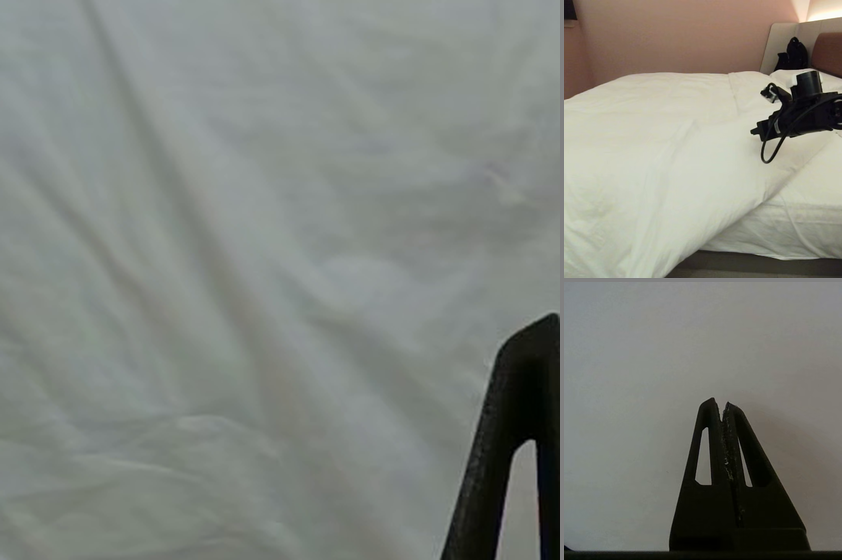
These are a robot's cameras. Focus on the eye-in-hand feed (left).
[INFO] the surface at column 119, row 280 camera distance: 51.5 cm.
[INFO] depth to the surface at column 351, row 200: 48.2 cm.
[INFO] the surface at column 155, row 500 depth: 52.8 cm.
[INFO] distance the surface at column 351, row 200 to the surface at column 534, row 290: 9.2 cm.
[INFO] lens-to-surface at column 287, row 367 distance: 49.2 cm.
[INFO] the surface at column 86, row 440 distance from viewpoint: 53.4 cm.
